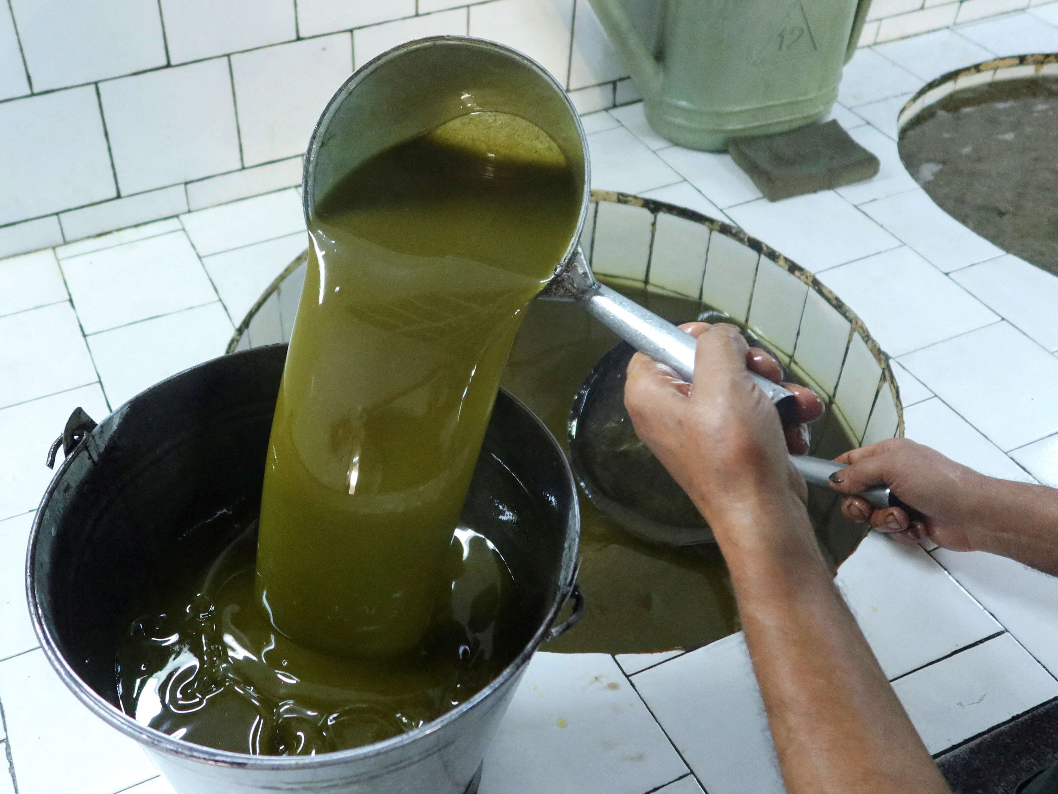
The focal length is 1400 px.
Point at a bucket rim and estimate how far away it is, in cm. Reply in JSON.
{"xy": [291, 761], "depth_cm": 68.7}
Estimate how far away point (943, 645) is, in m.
0.966
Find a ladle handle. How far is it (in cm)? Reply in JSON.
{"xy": [667, 341], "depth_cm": 86.7}
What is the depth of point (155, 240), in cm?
129.9
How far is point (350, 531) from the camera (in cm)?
85.2
